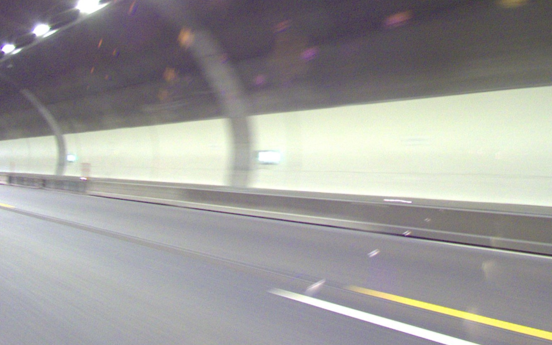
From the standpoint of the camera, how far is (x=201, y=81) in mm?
17989

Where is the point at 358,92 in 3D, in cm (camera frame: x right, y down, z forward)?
(275, -258, 1357)

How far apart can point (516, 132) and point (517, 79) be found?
137 cm

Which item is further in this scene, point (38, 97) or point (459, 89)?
point (38, 97)

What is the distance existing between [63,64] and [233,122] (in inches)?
455

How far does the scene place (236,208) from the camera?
1018 cm

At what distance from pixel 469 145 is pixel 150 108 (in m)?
16.0

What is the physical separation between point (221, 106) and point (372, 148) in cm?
747

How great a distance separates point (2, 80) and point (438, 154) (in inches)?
1192

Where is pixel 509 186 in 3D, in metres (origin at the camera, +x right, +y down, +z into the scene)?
(6.19, 0.37, 10.86)

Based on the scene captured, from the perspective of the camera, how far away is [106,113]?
2504 cm

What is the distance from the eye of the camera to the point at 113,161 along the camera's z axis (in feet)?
85.3

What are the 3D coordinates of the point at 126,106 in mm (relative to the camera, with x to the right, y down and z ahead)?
(-8297, -3587, 23058)

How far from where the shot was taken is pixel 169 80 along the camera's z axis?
19.3 metres

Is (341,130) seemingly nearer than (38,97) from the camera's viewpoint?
Yes

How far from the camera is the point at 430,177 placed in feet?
40.5

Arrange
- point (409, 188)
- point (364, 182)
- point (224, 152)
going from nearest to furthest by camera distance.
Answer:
1. point (409, 188)
2. point (364, 182)
3. point (224, 152)

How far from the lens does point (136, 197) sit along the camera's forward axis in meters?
13.4

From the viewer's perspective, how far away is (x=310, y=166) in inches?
608

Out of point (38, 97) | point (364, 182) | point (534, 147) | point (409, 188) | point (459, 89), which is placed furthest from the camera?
point (38, 97)

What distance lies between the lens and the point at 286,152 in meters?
16.3

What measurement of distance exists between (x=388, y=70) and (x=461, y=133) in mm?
2822
